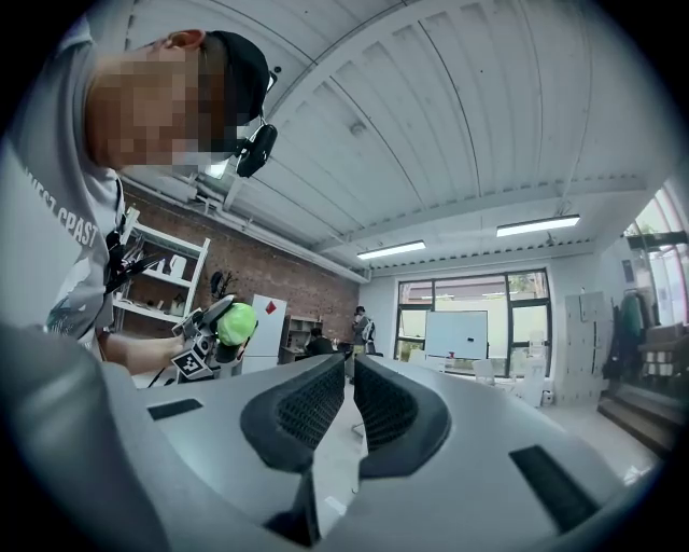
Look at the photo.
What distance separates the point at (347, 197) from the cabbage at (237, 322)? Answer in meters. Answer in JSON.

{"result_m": 2.10}

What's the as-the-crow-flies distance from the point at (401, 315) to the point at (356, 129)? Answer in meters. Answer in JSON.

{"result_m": 4.05}

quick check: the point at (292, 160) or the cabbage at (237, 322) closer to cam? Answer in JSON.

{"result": "cabbage at (237, 322)"}

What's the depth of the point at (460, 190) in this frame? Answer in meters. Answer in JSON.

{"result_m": 1.54}

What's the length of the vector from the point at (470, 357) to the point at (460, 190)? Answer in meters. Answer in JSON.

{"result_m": 2.73}

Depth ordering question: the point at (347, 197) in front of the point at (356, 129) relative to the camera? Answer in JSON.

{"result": false}

